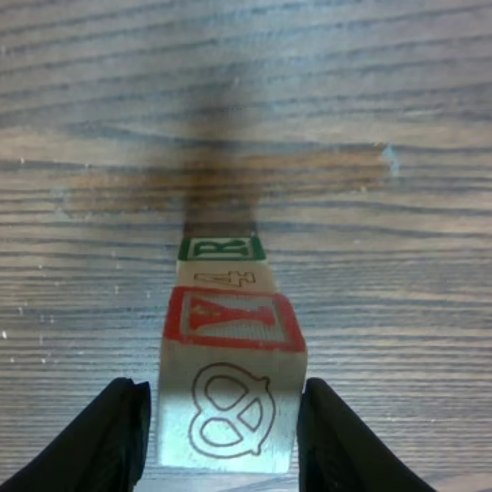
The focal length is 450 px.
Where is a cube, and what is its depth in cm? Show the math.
Location: (231, 343)
Opposite edges: (160, 375), (301, 386)
Span in pixels = sqrt((301 - 160)^2 + (386 - 375)^2) = 141 px
Actual span: about 2.8 cm
Depth = focal length * actual span / span in pixels = 450 * 2.8 / 141 = 8.9 cm
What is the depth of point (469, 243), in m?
0.174
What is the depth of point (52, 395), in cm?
19.7
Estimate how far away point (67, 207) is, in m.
0.172
